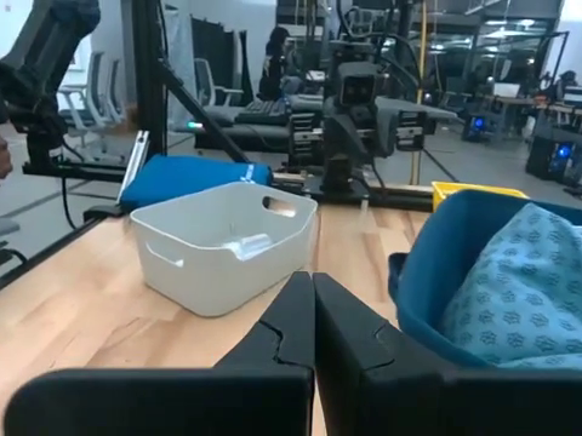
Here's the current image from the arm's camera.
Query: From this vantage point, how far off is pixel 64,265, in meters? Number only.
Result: 0.460
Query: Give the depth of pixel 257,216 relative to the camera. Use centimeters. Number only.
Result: 54.7
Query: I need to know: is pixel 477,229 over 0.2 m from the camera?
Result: yes
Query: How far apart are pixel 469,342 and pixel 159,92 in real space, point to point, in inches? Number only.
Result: 25.5
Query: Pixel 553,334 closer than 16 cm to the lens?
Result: no
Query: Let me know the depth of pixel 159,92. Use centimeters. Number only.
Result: 70.5
